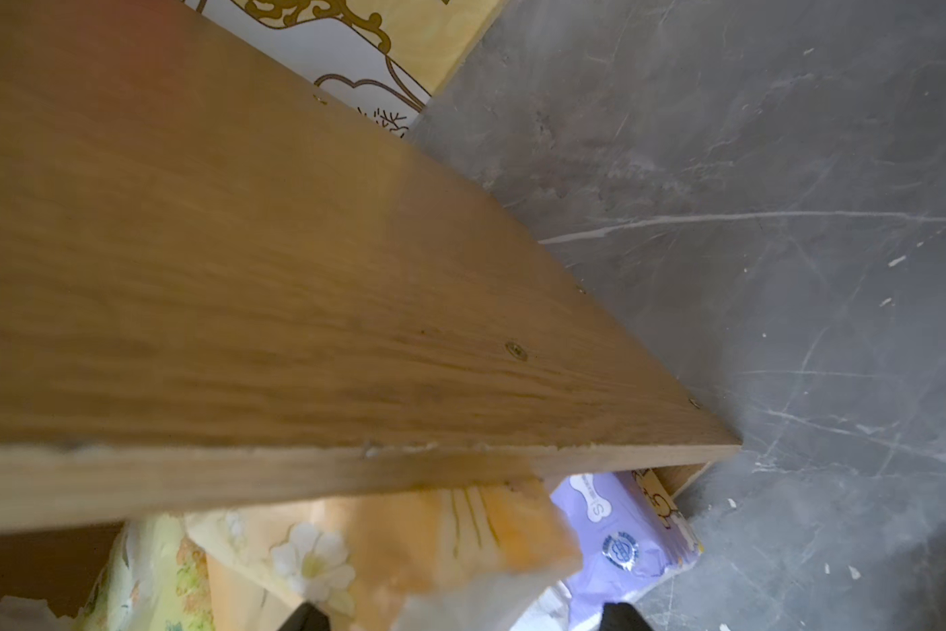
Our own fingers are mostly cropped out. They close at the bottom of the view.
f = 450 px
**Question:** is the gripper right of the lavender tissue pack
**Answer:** no

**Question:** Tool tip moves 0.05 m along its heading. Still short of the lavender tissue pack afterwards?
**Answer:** yes

